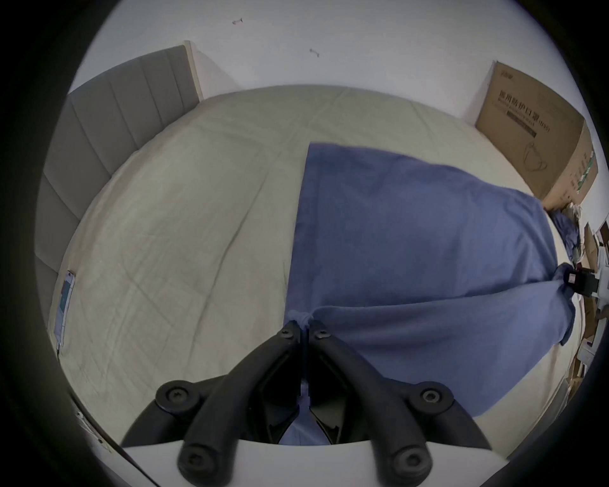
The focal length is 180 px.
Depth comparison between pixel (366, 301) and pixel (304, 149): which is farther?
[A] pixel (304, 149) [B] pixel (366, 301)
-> [A] pixel (304, 149)
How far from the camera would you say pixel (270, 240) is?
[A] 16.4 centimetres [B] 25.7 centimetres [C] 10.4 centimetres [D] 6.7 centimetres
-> [A] 16.4 centimetres
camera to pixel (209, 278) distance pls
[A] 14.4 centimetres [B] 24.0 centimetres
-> [A] 14.4 centimetres
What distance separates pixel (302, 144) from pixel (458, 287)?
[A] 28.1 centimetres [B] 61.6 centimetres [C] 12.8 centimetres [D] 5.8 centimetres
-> [A] 28.1 centimetres
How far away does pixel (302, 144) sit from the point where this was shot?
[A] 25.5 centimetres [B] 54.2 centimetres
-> [A] 25.5 centimetres
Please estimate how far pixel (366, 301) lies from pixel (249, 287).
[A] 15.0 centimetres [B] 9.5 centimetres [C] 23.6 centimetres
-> [B] 9.5 centimetres
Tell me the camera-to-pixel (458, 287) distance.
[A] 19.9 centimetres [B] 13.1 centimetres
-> [B] 13.1 centimetres
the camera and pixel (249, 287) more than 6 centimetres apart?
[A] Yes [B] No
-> [A] Yes
